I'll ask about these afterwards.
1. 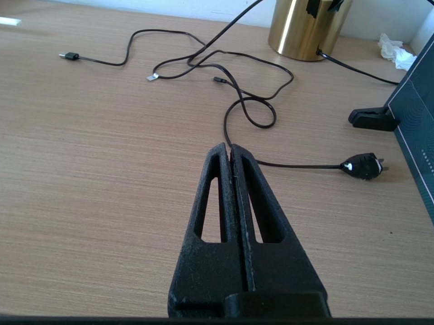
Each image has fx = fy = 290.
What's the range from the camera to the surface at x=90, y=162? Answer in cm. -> 32.8 cm
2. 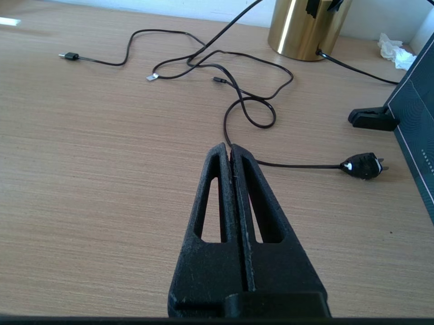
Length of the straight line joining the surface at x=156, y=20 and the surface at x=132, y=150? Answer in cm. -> 33.7 cm
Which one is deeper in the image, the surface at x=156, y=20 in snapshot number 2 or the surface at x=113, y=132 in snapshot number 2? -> the surface at x=156, y=20 in snapshot number 2
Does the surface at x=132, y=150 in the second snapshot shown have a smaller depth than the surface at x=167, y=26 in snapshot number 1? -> yes
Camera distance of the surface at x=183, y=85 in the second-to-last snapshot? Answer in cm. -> 43.5 cm
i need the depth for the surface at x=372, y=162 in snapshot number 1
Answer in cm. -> 34.7 cm
